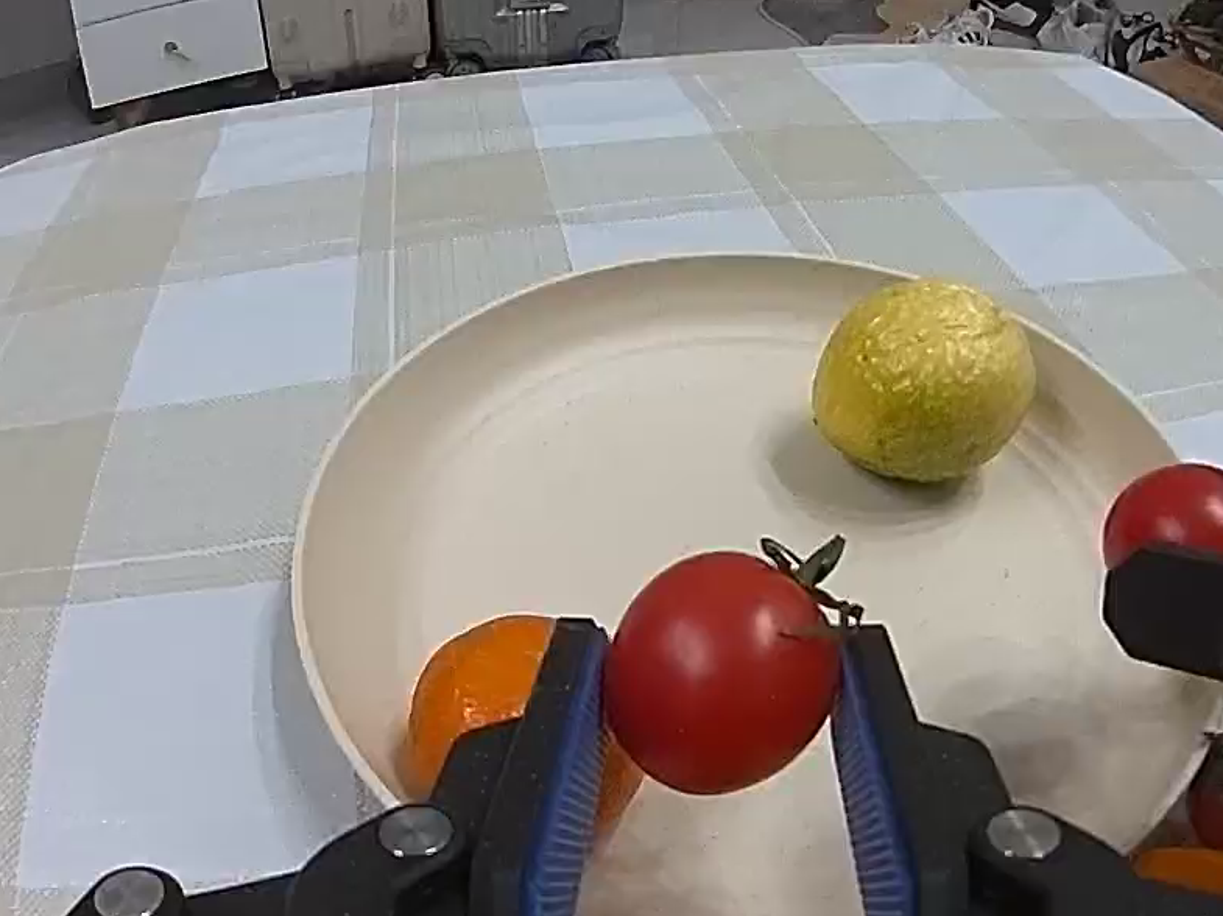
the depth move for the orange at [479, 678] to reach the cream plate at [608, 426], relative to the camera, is farther
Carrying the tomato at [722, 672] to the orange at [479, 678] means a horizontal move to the left in the frame.
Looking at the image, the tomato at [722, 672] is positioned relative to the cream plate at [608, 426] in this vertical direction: down.
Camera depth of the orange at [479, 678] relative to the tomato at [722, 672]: farther.
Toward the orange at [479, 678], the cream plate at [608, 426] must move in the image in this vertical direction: down.
